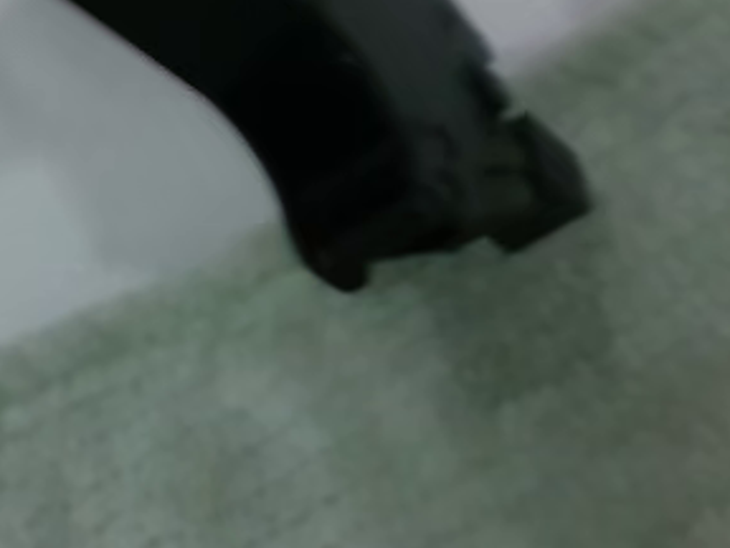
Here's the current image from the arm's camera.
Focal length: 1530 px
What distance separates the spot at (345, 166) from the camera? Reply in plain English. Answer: In this image, the depth of the spot at (345, 166) is roughly 250 mm.
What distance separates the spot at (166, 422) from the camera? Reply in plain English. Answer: In this image, the depth of the spot at (166, 422) is roughly 297 mm.
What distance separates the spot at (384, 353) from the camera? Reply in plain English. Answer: In this image, the depth of the spot at (384, 353) is roughly 300 mm.
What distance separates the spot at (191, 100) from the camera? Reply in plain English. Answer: In this image, the depth of the spot at (191, 100) is roughly 345 mm.
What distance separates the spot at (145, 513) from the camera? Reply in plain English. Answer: In this image, the depth of the spot at (145, 513) is roughly 288 mm.
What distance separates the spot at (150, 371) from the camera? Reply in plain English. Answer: In this image, the depth of the spot at (150, 371) is roughly 302 mm.
